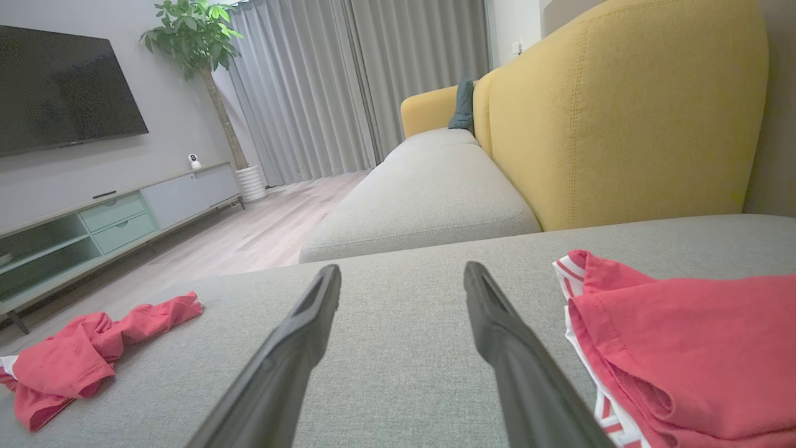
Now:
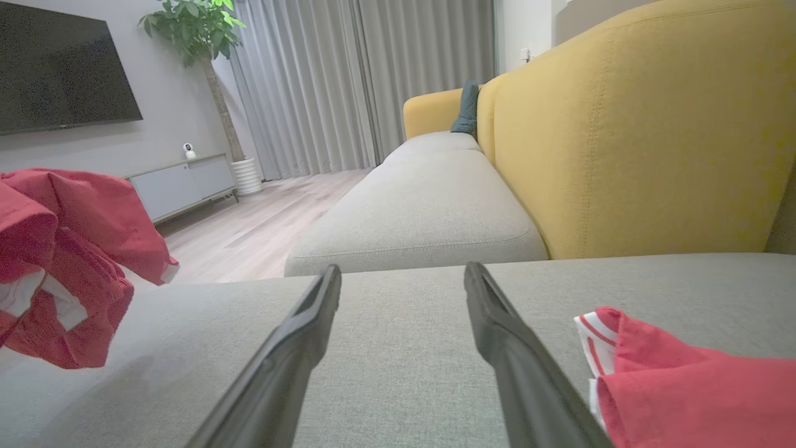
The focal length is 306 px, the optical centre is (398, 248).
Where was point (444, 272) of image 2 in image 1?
[446, 246]
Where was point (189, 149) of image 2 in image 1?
[194, 159]
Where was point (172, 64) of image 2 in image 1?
[174, 78]
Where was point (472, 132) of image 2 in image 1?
[469, 127]
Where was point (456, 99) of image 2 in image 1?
[451, 96]
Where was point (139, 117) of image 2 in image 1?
[145, 130]
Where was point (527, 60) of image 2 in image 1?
[519, 53]
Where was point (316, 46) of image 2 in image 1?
[312, 52]
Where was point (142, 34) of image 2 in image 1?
[143, 50]
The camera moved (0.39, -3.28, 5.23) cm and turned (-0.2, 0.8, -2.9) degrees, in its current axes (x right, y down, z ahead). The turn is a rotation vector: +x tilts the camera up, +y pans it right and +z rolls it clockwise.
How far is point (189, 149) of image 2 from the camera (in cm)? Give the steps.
In image 1: (194, 159)
Lens distortion: small
With the camera's turn undone = (194, 159) rotated by (0.2, -0.8, 2.9) degrees = (192, 147)
Shift in x = 192 - 189 = 3 px, too small to triangulate
Depth ≈ 294.3 cm
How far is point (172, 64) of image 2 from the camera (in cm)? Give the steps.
In image 1: (174, 78)
Lens distortion: small
With the camera's turn undone = (174, 78) rotated by (0.2, -0.8, 2.9) degrees = (176, 63)
Shift in x = 176 - 172 = 4 px, too small to triangulate
Depth ≈ 281.9 cm
